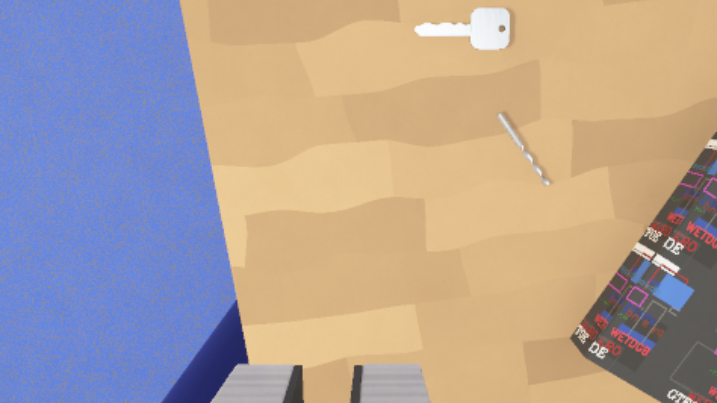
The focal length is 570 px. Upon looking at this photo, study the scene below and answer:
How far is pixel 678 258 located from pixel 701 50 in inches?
4.73

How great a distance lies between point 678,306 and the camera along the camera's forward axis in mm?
314

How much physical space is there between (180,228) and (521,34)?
39.49 inches

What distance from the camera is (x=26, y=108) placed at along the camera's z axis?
3.838 feet

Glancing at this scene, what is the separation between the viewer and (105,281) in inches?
48.35

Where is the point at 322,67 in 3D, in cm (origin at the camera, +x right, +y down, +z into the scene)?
(-1.9, -7.6, 32.7)

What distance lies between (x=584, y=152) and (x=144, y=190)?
1.029 m

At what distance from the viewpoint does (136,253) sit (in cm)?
121.4

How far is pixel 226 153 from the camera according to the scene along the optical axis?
33.8 centimetres

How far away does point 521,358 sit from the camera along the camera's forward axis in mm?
353

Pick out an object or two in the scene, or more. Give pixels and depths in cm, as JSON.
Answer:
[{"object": "key", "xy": [477, 29], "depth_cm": 31.5}]

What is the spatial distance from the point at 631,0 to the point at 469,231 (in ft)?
0.523

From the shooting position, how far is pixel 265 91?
1.085ft

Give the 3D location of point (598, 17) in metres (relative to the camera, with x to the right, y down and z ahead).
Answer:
(0.136, -0.104, 0.314)

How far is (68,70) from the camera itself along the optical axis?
115.2cm
